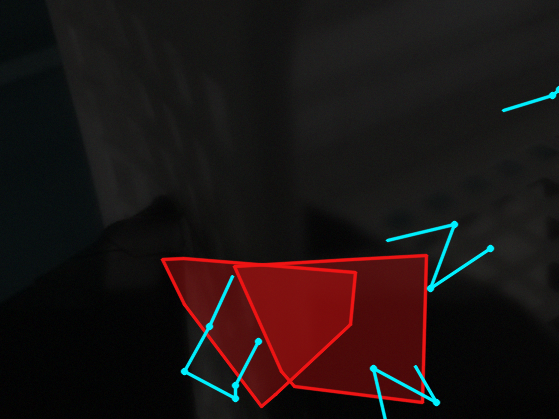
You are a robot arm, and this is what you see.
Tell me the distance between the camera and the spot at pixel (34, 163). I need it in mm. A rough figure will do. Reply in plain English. About 497 millimeters.
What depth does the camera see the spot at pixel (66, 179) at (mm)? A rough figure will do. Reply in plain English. It's roughly 515 millimeters from the lens.
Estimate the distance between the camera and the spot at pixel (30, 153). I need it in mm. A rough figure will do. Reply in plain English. That's 493 millimeters.
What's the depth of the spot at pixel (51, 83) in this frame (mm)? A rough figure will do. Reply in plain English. It's 487 millimeters away.
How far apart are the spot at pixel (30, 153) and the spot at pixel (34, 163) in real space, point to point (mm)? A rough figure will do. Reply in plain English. Just about 7 millimeters.
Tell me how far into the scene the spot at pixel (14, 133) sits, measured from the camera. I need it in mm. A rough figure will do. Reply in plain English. I'd say 482 millimeters.
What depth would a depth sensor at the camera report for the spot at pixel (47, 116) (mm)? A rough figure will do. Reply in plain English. Maybe 492 millimeters.
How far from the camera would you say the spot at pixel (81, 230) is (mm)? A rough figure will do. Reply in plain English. That's 533 millimeters.
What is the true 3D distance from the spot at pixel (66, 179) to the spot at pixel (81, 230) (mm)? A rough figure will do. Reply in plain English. Roughly 39 millimeters.
